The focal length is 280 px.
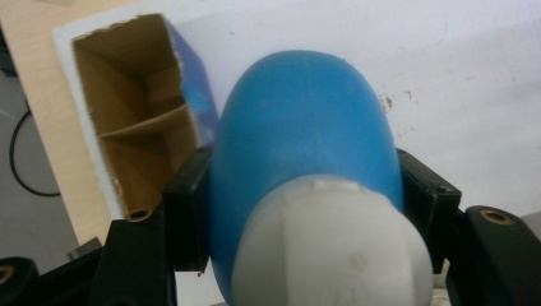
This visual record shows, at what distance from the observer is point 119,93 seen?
342mm

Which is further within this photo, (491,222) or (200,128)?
(200,128)

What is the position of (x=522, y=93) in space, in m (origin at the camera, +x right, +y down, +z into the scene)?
(0.392, -0.091, 0.425)

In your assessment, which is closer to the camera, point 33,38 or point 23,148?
point 33,38

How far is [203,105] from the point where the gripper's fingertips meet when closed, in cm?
25.2

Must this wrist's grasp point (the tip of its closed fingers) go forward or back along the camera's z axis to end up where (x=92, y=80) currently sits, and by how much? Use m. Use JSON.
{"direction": "forward", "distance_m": 0.180}

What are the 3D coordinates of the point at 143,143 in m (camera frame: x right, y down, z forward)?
(-0.166, -0.012, 0.363)

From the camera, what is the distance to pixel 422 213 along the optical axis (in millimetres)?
78

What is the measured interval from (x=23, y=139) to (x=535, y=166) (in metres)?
1.521

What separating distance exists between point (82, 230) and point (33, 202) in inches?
34.47

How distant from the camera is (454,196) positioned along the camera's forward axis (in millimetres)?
74

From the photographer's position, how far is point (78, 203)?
459mm

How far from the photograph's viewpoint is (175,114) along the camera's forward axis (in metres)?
0.275

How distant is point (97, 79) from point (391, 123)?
1.328 ft

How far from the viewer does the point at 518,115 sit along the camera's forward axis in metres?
0.427

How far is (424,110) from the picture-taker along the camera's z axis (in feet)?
1.416

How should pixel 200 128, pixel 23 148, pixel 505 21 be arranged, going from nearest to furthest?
pixel 200 128
pixel 505 21
pixel 23 148

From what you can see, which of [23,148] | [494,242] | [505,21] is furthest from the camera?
[23,148]

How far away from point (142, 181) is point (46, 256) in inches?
44.46

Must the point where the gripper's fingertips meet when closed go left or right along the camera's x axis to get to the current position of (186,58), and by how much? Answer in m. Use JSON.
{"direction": "left", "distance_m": 0.106}

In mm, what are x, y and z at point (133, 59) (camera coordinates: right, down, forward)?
(-177, -121, 357)

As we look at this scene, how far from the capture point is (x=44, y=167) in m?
1.074

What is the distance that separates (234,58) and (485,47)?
389 mm

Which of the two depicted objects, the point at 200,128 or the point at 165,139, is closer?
the point at 200,128

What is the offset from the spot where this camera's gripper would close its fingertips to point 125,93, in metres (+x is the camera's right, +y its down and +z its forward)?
(-0.197, -0.083, 0.244)

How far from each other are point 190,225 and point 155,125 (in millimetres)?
258

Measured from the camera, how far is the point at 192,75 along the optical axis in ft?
1.038
